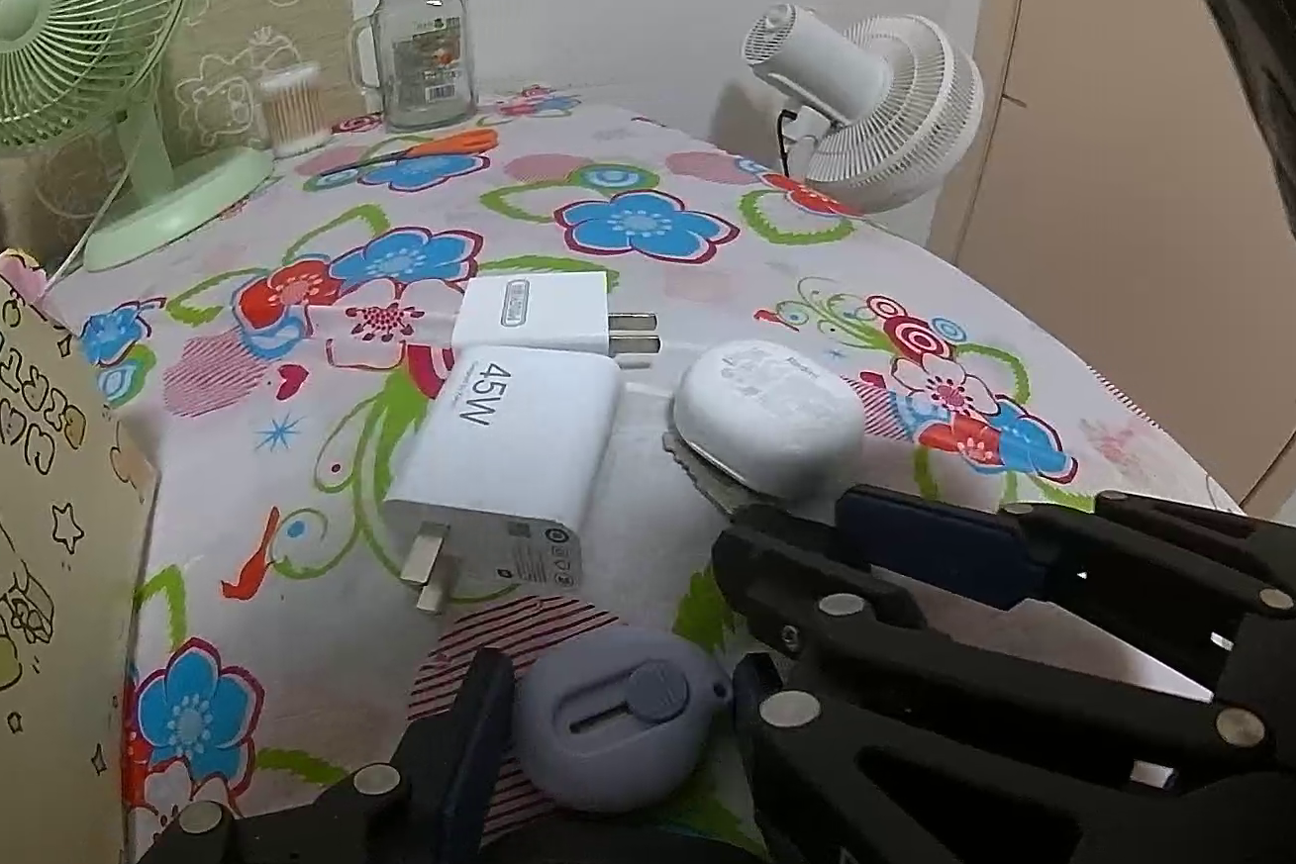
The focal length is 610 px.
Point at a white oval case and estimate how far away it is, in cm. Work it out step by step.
Pixel: (765, 418)
Edges: (687, 370), (856, 468)
Apparent size = √((856 − 687)² + (468 − 370)²) = 195 px
Physical size ≈ 5.2 cm
Depth = focal length × physical size / apparent size = 610 × 5.2 / 195 = 16.3 cm
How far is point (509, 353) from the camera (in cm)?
15.7
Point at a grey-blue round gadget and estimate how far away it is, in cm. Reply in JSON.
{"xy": [612, 734], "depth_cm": 10.8}
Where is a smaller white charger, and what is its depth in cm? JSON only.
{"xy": [548, 314], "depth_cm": 17.0}
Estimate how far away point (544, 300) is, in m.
0.17
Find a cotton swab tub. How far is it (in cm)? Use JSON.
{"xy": [295, 111], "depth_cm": 36.9}
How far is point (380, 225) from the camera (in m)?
0.27
